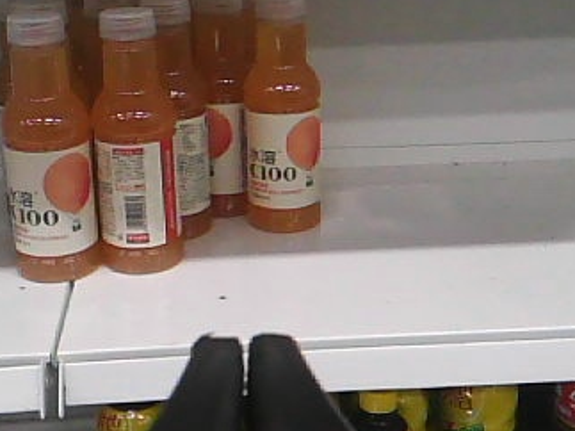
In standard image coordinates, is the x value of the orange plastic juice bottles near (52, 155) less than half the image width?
yes
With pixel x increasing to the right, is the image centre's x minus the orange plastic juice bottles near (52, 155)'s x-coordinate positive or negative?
positive
